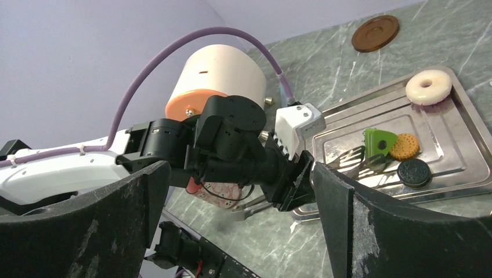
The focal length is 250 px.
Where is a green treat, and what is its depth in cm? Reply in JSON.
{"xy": [379, 141], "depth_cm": 43.8}
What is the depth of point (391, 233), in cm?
6.7
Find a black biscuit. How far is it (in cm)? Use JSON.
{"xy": [415, 171], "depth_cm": 40.3}
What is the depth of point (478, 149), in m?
0.375
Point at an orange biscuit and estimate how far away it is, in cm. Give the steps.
Location: (404, 145)
Edge pixels: (400, 160), (412, 134)
Span in the image = sqrt((412 - 400)^2 + (160 - 134)^2) = 29 px
Real span ≈ 5.1 cm
Distance from the camera = focal length * real span / span in the image = 250 * 5.1 / 29 = 44.0 cm
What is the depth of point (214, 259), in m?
0.585
